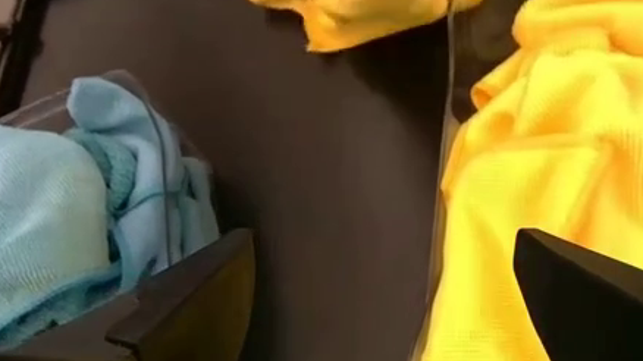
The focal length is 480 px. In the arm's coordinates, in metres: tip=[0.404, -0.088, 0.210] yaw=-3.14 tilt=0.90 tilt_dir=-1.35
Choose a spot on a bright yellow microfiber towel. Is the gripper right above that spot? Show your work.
Bright yellow microfiber towel: at (630, 147)
Where the gripper would land: (435, 345)
Gap right in the image ≈ 0.082 m
Gap up in the image ≈ 0.058 m
Image right, in the arm's axes = (cos(yaw), sin(yaw)) = (cos(-3.14), sin(-3.14)) = (-1.000, -0.002)
Image up, in the arm's axes = (-sin(yaw), cos(yaw)) = (0.002, -1.000)
Move = gap right × image right + gap up × image up = 0.082 × (-1.000, -0.002) + 0.058 × (0.002, -1.000) = (-0.082, -0.058) m
New position = tip + move = (0.404, -0.088) + (-0.082, -0.058) = (0.322, -0.146) m
Distance to move = √((-0.082)² + (-0.058)²) = 0.100 m
Lined up (within 0.02 m)? 0.100 ≥ 0.02, so no
